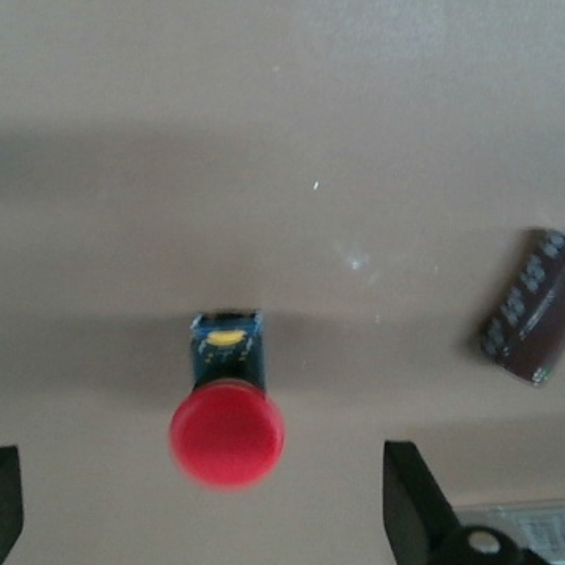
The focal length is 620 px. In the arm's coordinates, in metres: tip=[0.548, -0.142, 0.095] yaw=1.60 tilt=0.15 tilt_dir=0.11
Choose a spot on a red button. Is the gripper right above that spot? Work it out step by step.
Red button: pixel (225, 432)
Spot straight below the gripper: (214, 349)
Offset right in the image ≈ 0.005 m
Offset up in the image ≈ -0.017 m
Image right, in the arm's axes = (cos(yaw), sin(yaw)) = (cos(1.60), sin(1.60)) = (-0.029, 1.000)
Image up, in the arm's axes = (-sin(yaw), cos(yaw)) = (-1.000, -0.029)
Move = offset right * image right + offset up * image up = 0.005 * (-0.029, 1.000) + (-0.017) * (-1.000, -0.029) = (0.017, 0.005) m
Goal = tip + move = (0.548, -0.142) + (0.017, 0.005) = (0.565, -0.137) m
Length of the move = sqrt(0.017^2 + 0.005^2) = 0.018 m
Lined up (within 0.02 m)? 0.018 < 0.02, so yes
